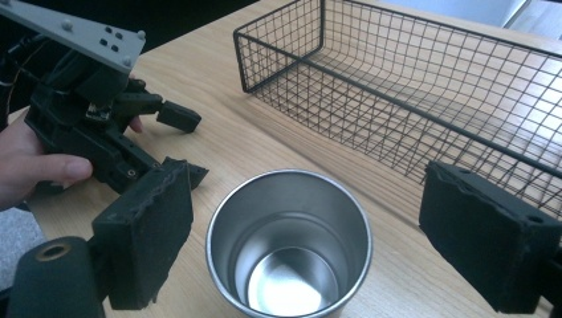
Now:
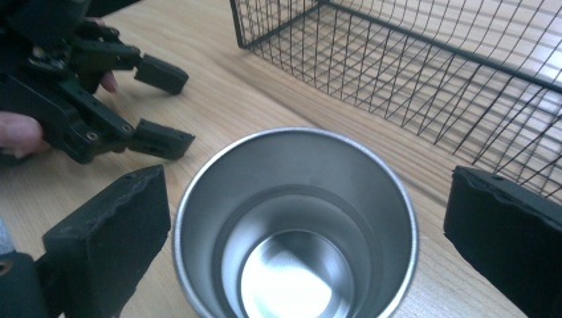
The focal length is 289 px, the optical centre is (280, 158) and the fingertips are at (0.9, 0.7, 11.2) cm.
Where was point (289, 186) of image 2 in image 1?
[286, 212]
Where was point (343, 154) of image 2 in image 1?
[325, 188]
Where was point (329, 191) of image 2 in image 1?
[316, 215]
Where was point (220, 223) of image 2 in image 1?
[235, 239]
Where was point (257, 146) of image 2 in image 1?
[263, 183]
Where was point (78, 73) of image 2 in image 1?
[115, 119]
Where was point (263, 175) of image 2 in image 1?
[267, 204]
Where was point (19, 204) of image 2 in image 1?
[60, 227]
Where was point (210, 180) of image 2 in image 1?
[228, 208]
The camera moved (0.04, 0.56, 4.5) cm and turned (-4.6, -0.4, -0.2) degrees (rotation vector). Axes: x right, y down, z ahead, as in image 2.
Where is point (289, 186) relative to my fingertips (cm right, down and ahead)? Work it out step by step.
Same point in image 1: (286, 212)
Lens distortion: small
Without the rotation = (286, 212) rotated by (4.6, 0.4, 0.2) degrees = (288, 188)
Disparity in y = 188 - 186 = 2 px, too small to triangulate
Depth ≈ 14.3 cm
Right of the camera = (x - centre x) × depth / focal length = (289 - 280) × 14.3 / 289 = 0.4 cm
Down from the camera = (y - centre y) × depth / focal length = (186 - 158) × 14.3 / 289 = 1.4 cm
Offset = (right, down, depth) - fingertips = (0.4, 1.4, 14.3) - (0.9, 0.7, 11.2) = (-0.5, 0.7, 3.1) cm
Between the fingers? no
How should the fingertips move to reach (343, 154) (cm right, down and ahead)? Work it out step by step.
Same point in image 1: (325, 188)
Lens distortion: small
Without the rotation = (325, 188) rotated by (4.6, 0.4, 0.2) degrees = (327, 165)
Disparity in x = 327 - 343 = -16 px
Pixels from centre = 327 - 280 = 47 px
Depth = (focal length × move right - pixels from centre × move ahead) / disparity = (289 × 0.04 - 47 × 4.5) / (-16) = (11.56 - 211.5) / (-16) = -199.94 / (-16) = 12.5 cm
Right of the camera = (x - centre x) × depth / focal length = (343 - 280) × 12.5 / 289 = 2.7 cm
Down from the camera = (y - centre y) × depth / focal length = (154 - 158) × 12.5 / 289 = -0.2 cm
Offset = (right, down, depth) - fingertips = (2.7, -0.2, 12.5) - (0.9, 0.7, 11.2) = (1.8, -0.9, 1.3) cm
Between the fingers? maybe
